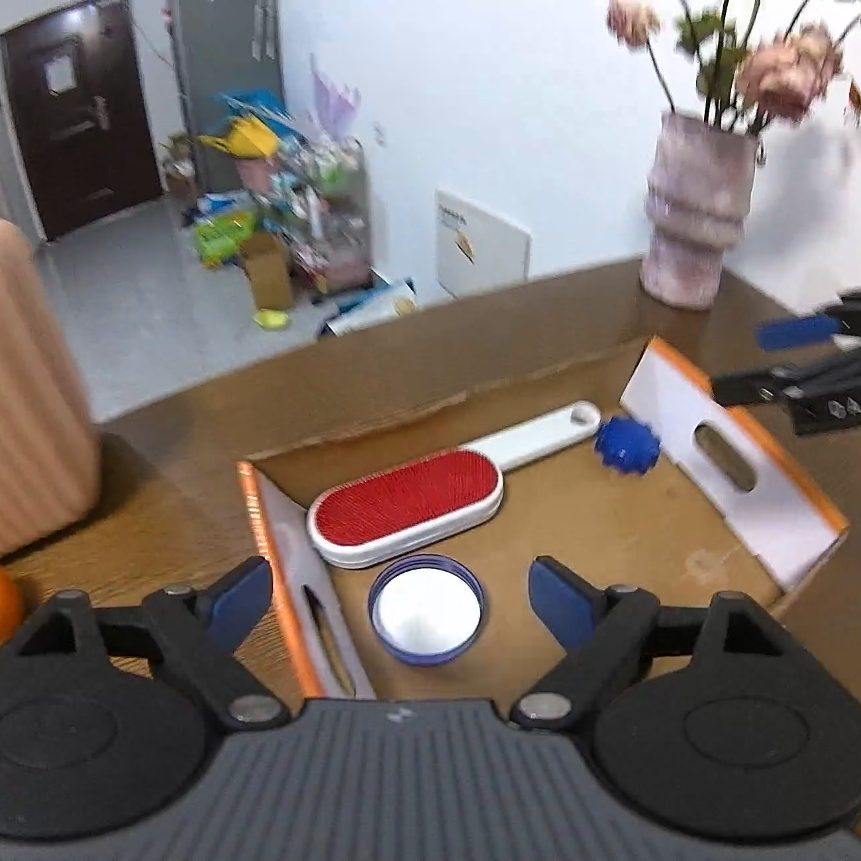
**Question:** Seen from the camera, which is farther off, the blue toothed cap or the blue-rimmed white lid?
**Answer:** the blue toothed cap

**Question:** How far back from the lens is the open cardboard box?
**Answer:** approx. 0.316 m

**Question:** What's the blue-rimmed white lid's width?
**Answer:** approx. 0.068 m

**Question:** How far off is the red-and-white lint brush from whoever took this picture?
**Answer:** approx. 0.302 m

